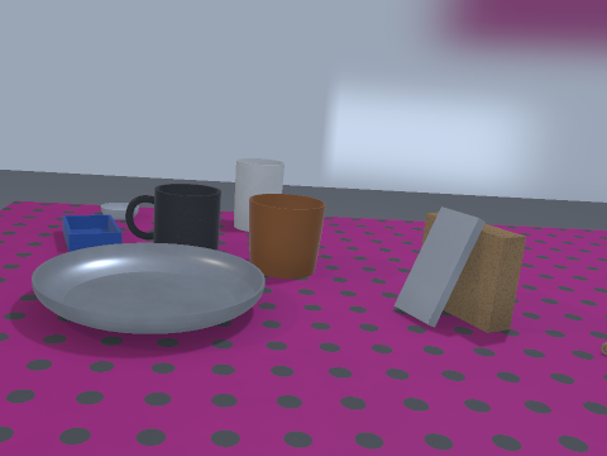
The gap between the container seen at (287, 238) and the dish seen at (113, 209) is 10 inches.
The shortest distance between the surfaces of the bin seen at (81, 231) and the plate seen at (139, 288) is 3 inches.
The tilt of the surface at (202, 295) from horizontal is 0°.
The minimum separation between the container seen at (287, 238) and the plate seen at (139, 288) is 2 inches.
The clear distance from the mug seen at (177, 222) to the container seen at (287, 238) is 2 inches.
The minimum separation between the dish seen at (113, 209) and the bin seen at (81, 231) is 2 inches.
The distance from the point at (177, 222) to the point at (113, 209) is 11 inches.
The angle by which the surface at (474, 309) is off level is 90°.
